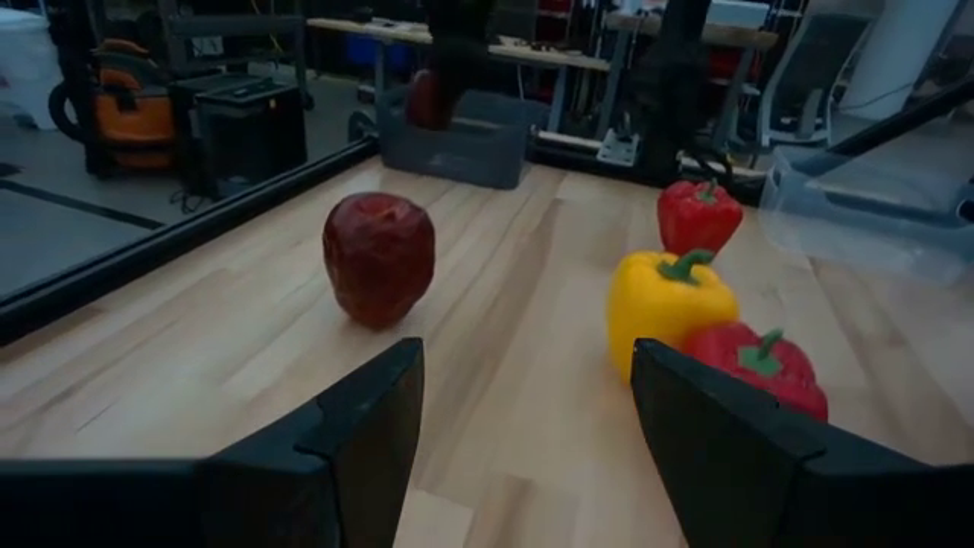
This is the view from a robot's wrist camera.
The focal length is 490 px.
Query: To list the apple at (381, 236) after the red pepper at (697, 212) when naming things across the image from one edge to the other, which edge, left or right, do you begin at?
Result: Right
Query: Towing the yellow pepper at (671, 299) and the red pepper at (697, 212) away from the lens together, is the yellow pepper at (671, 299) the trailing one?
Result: Yes
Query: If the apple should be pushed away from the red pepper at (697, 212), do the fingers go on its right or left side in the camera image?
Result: Right
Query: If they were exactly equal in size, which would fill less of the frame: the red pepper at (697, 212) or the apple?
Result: The red pepper
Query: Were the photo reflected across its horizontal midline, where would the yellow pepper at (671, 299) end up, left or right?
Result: Right
